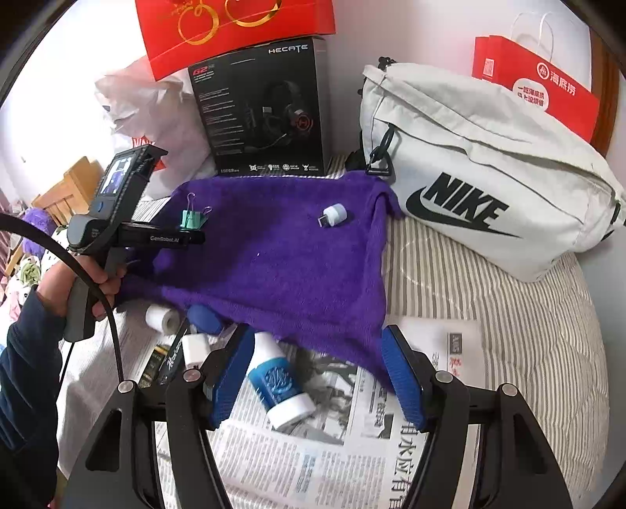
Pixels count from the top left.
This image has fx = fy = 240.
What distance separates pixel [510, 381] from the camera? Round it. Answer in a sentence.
The range from the camera to pixel [510, 381] is 16 centimeters.
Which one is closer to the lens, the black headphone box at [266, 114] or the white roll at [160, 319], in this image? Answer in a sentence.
Weighing the black headphone box at [266, 114] against the white roll at [160, 319] for camera distance, the nearer is the white roll.
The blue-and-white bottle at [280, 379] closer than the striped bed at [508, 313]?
Yes.
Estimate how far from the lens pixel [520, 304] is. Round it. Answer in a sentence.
From the lens, pixel [520, 304] is about 21 centimeters away.
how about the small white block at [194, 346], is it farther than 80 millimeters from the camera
Yes.
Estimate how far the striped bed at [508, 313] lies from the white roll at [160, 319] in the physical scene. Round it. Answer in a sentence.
Taking depth into account, the white roll at [160, 319] and the striped bed at [508, 313] are 37 centimeters apart.
